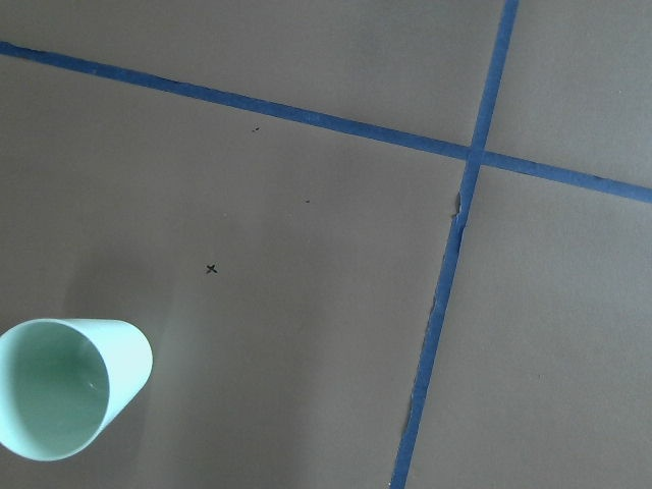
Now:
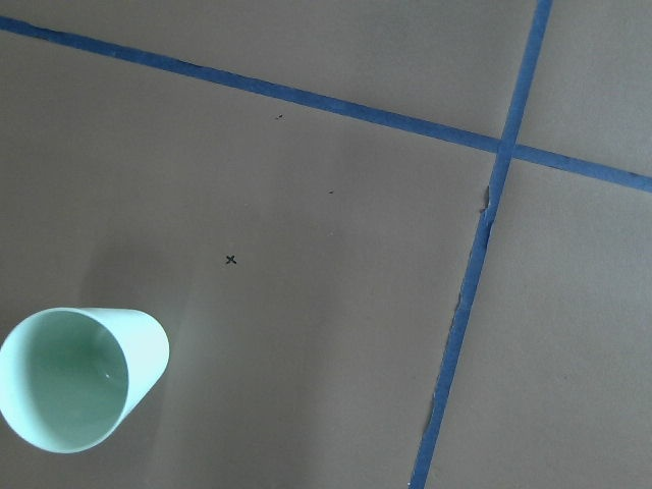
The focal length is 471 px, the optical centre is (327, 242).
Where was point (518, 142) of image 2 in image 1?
[486, 149]
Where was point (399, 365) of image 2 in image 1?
[377, 368]
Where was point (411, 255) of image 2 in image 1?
[386, 260]
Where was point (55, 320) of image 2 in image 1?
[38, 331]
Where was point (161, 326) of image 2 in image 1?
[144, 335]
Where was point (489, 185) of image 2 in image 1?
[460, 192]
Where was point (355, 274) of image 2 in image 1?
[332, 280]
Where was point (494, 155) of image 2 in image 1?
[464, 162]
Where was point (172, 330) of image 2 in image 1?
[155, 339]
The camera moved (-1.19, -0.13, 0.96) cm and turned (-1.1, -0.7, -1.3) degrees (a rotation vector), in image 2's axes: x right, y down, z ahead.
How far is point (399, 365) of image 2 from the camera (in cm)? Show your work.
In image 1: (377, 368)
Lens distortion: small
Without the rotation = (377, 368) rotated by (1.1, 0.7, 1.3) degrees = (380, 360)
Shift in x = 380 - 399 = -19 px
Pixels from centre = 380 - 327 = 53 px
Depth = (focal length × move right - pixels from centre × move ahead) / shift = (471 × (-1.19) - 53 × 0.96) / (-19) = (-560.49 - 50.88) / (-19) = -611.37 / (-19) = 32.2 cm
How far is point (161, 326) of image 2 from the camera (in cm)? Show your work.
In image 1: (144, 335)
Lens distortion: small
Without the rotation = (144, 335) rotated by (1.1, 0.7, 1.3) degrees = (149, 321)
Shift in x = 149 - 161 = -12 px
Pixels from centre = 149 - 327 = -178 px
Depth = (focal length × move right - pixels from centre × move ahead) / shift = (471 × (-1.19) - (-178) × 0.96) / (-12) = (-560.49 - (-170.88)) / (-12) = -389.61 / (-12) = 32.5 cm
